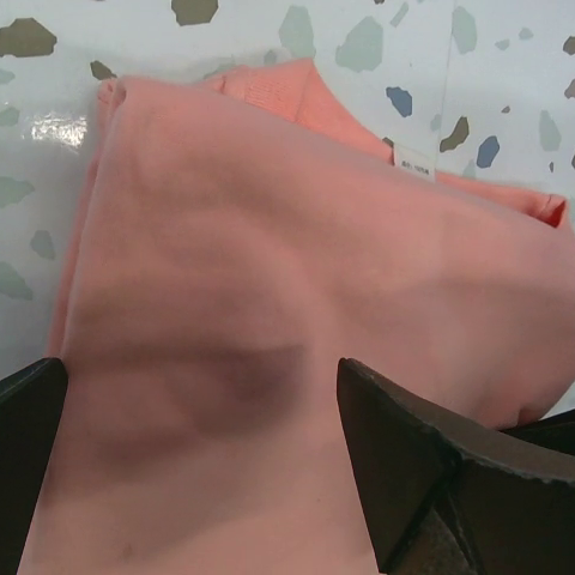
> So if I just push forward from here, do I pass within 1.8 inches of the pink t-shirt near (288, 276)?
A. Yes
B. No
A
